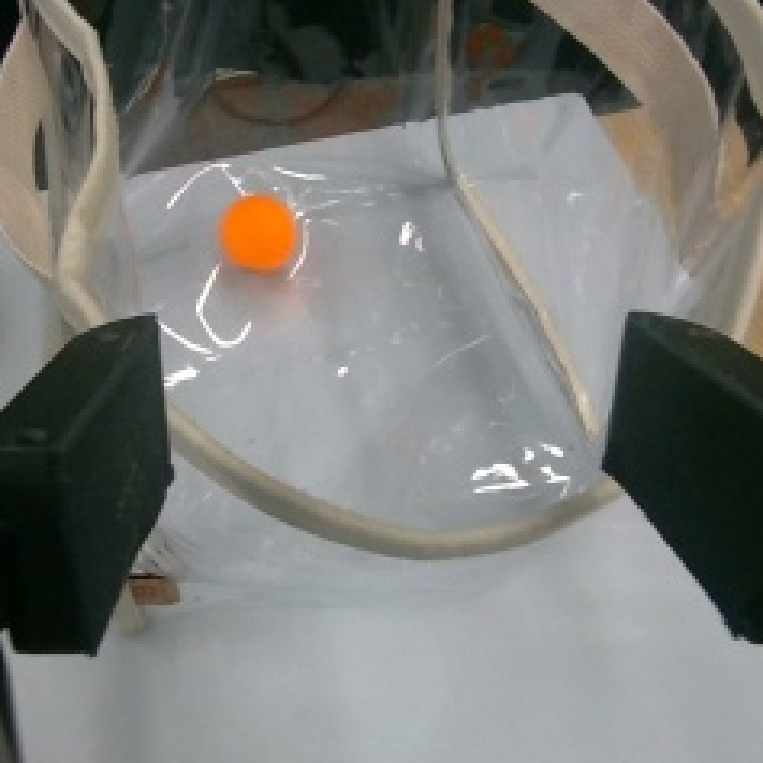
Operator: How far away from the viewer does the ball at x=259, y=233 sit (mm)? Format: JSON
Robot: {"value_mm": 368}
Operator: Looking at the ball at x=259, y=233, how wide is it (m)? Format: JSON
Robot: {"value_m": 0.043}
